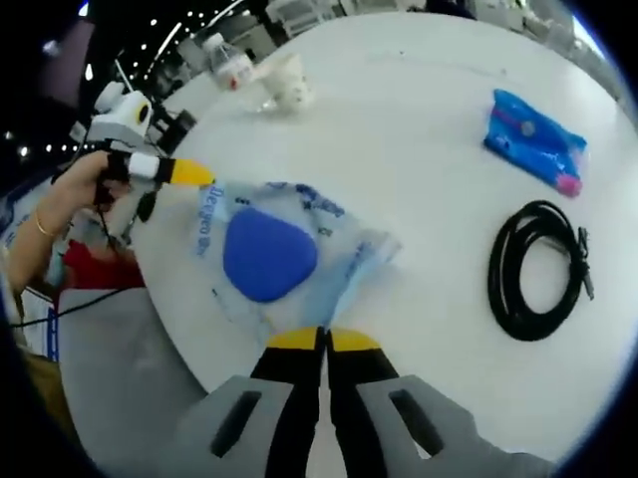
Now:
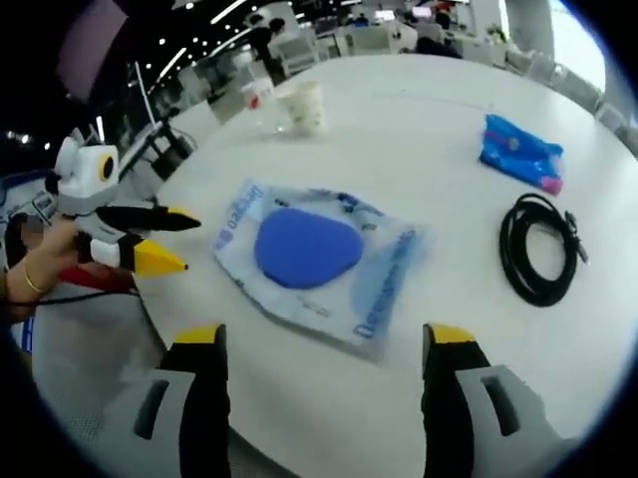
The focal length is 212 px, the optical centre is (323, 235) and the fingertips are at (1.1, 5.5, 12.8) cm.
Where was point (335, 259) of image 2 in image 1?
[289, 270]
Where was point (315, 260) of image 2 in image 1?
[271, 272]
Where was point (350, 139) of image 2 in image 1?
[331, 117]
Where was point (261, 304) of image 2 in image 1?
[231, 316]
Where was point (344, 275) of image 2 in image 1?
[297, 289]
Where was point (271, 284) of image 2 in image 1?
[238, 295]
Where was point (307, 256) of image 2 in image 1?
[264, 267]
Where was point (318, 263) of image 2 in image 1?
[274, 274]
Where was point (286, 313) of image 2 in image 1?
[249, 326]
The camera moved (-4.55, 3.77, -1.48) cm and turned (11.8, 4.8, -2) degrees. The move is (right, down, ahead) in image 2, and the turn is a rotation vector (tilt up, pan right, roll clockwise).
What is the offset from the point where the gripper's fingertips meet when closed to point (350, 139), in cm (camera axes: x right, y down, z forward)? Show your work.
Match in image 1: (331, 117)
Lens distortion: large, but it mostly cancels out here
Corrected for the turn = (331, 117) rotated by (-11.8, -4.8, 2) degrees = (316, 169)
Parallax in x = 316 − 350 = -34 px
Pixels from centre = 316 − 323 = -7 px
Depth = (focal length × move right − pixels from centre × move ahead) ÷ parallax = (212 × (-4.55) − (-7) × (-1.48)) ÷ (-34) = (-964.6 − 10.36) ÷ (-34) = -974.96 ÷ (-34) = 28.7 cm
Right of the camera ≈ 4.0 cm
Down from the camera ≈ -14.0 cm
From the fingertips = (right, down, depth) − fingertips = (4.0, -14.0, 28.7) − (1.1, 5.5, 12.8) = (2.9, -19.5, 15.9) cm
Between the fingers? no
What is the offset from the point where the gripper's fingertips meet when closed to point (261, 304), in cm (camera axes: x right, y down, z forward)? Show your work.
Match in image 1: (231, 316)
Lens distortion: too large to triangulate
Depth ≈ 16.4 cm
Right of the camera ≈ -5.1 cm
Down from the camera ≈ 5.7 cm
From the fingertips = (right, down, depth) − fingertips = (-5.1, 5.7, 16.4) − (1.1, 5.5, 12.8) = (-6.2, 0.2, 3.6) cm
Between the fingers? no
